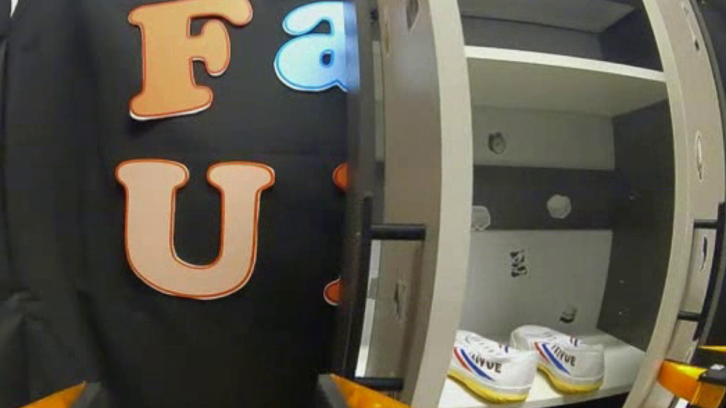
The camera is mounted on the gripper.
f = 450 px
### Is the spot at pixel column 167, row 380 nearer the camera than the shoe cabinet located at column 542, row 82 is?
no

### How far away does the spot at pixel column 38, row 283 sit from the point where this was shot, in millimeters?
681 mm

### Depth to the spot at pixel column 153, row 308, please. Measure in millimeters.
785 mm

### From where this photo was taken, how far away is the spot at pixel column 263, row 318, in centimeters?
80.3 cm

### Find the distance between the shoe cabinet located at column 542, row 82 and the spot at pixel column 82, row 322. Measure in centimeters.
98.4 cm

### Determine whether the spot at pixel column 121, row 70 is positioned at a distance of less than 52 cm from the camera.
no

